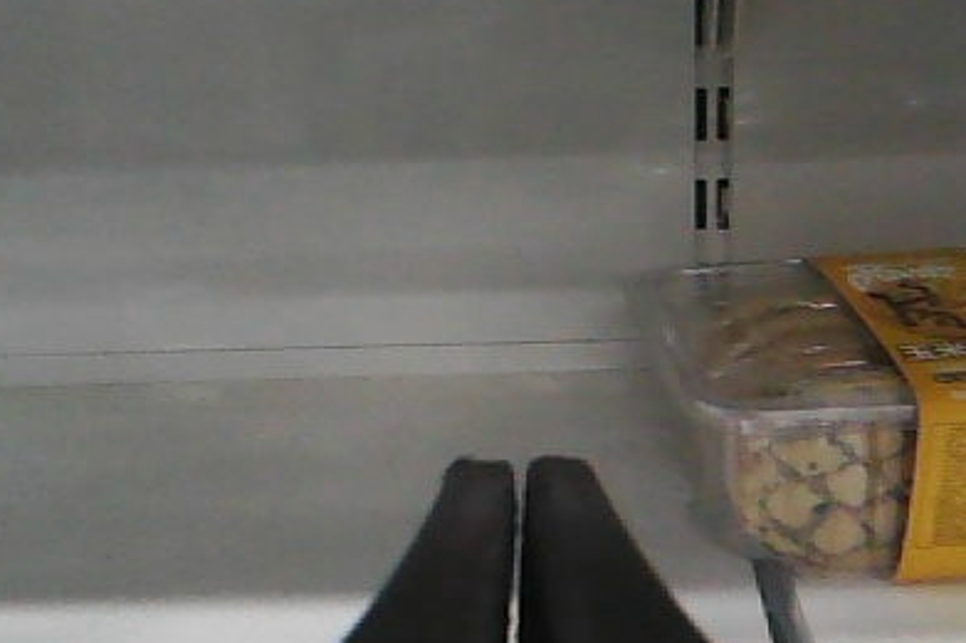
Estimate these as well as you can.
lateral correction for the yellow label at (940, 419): Right
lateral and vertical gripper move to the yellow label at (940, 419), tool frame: 5.9 inches right / 5.6 inches down
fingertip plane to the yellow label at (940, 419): 11.0 inches
